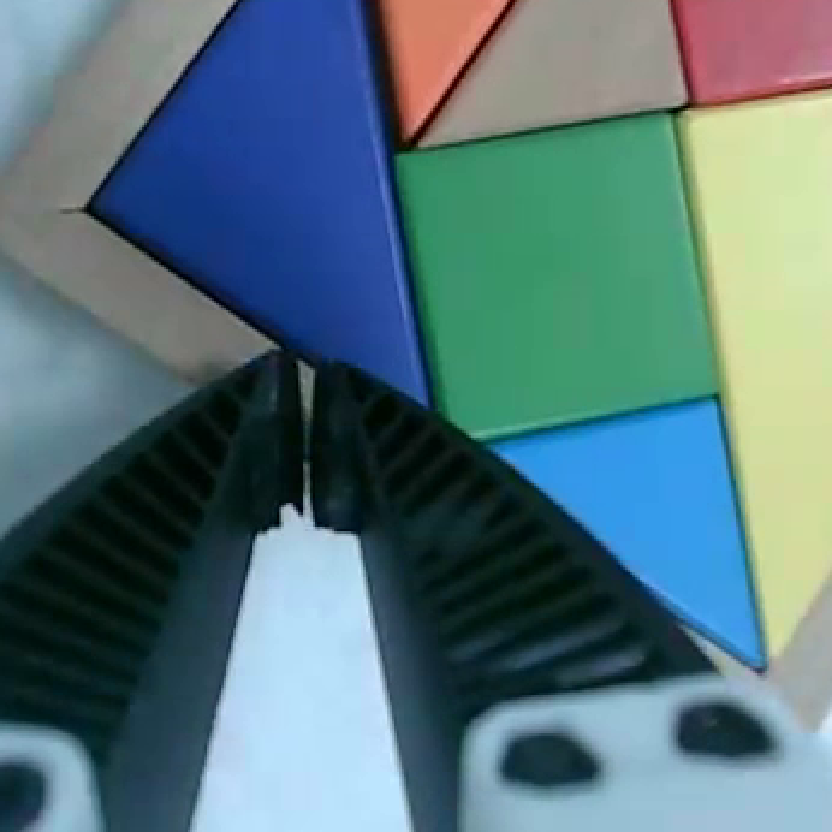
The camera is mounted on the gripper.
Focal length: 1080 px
If the dark blue triangle @ x=256, y=181 is dragged toward the tan triangle @ x=583, y=49, which side of the dark blue triangle @ x=256, y=181 leads, left or right?
Right.
If the dark blue triangle @ x=256, y=181 and the tan triangle @ x=583, y=49 swapped places, on which side of the tan triangle @ x=583, y=49 would the dark blue triangle @ x=256, y=181 then be in the image, right or left?
Right.
If the image were displayed upside down on a monitor, which of the green square @ x=549, y=236 or the small light-blue triangle @ x=645, y=477 would a viewer see further down the screen?
The green square.
With y measured upward from the image's bottom edge, is the y of the green square @ x=549, y=236 greater than the y of the small light-blue triangle @ x=645, y=477?
Yes.
